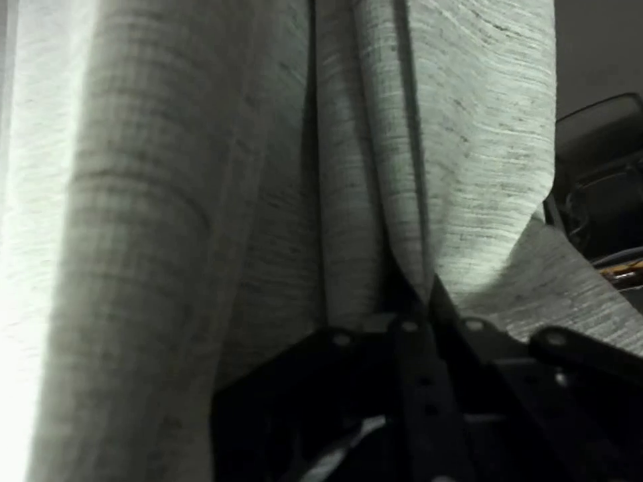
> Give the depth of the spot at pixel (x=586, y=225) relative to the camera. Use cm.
346.0cm
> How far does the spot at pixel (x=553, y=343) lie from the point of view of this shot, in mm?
118mm
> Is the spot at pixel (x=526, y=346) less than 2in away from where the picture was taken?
no
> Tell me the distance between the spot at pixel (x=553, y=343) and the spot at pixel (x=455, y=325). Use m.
0.023m
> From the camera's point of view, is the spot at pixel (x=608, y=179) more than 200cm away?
yes
